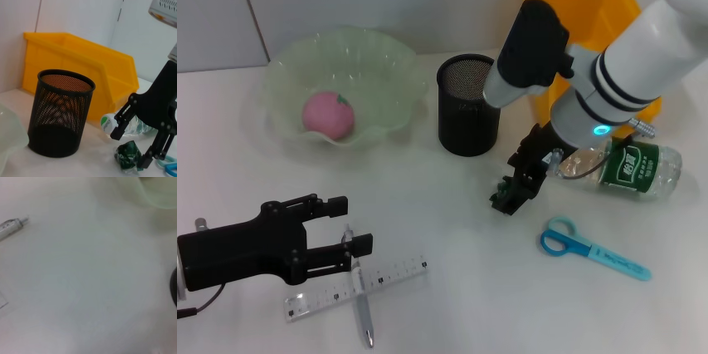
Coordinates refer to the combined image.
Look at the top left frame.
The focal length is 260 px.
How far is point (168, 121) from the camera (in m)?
0.359
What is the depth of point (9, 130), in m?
0.323
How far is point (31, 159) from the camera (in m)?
0.354
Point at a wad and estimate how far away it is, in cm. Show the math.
Pixel: (129, 156)
Edge pixels: (120, 164), (140, 152)
Apparent span = √((140 − 120)² + (164 − 152)²) = 23 px
Actual span ≈ 3.5 cm
Depth = focal length × actual span / apparent span = 260 × 3.5 / 23 = 39.6 cm
